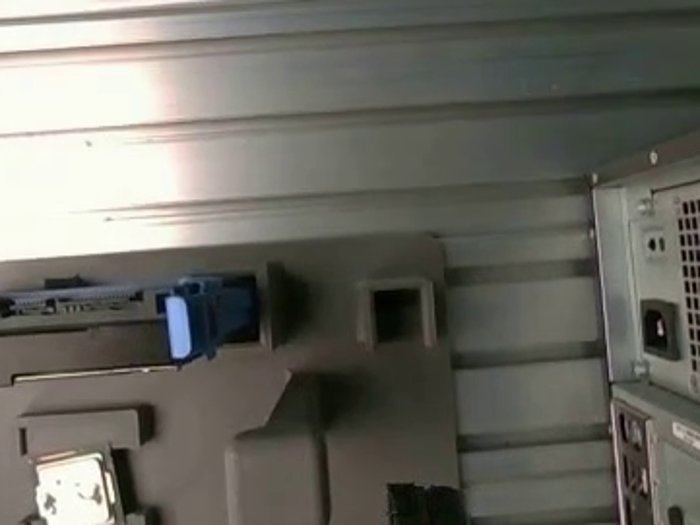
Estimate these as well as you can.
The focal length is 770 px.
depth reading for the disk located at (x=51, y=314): 8.5 inches
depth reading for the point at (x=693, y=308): 11.6 inches
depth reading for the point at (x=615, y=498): 14.5 inches
